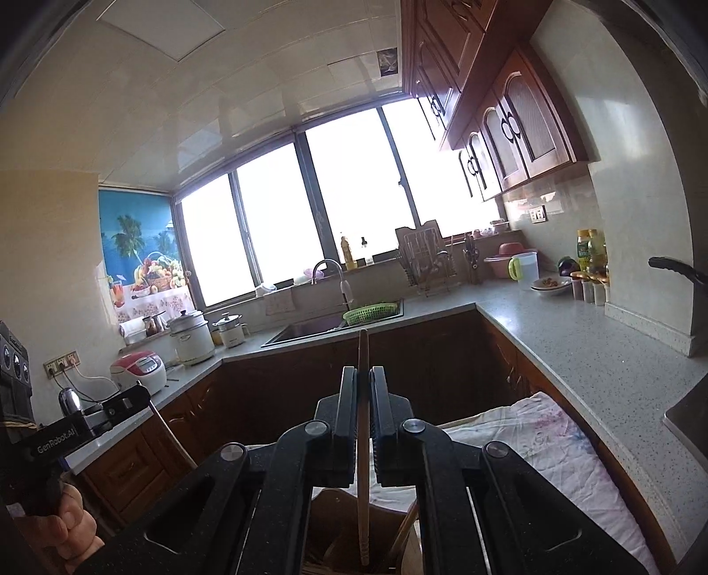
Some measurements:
- deeper object, the spot at pixel (415, 185) vs the wooden holder near (336, 522): spot at pixel (415, 185)
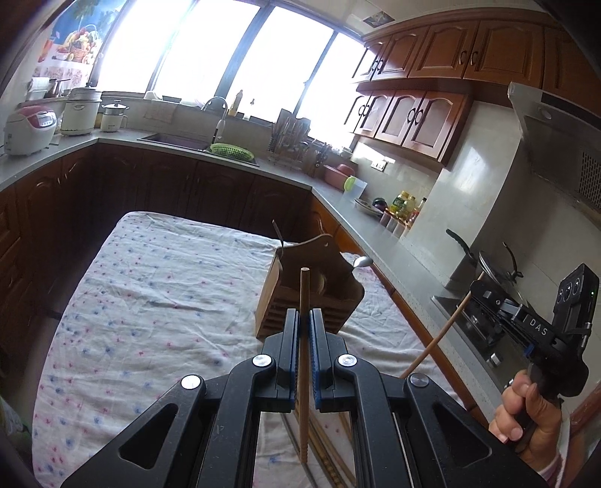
- deeper object, the spot at pixel (411, 261) vs the spot at pixel (213, 308): spot at pixel (411, 261)
